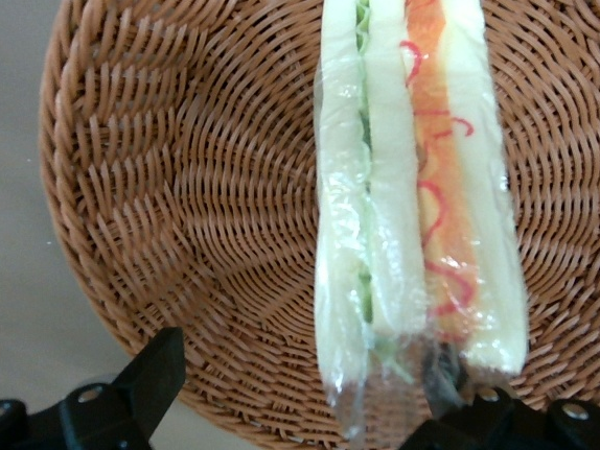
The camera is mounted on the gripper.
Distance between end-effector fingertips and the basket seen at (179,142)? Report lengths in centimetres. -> 11.5
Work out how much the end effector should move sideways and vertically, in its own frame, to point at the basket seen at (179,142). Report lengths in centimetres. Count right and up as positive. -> (-6.7, 7.6)
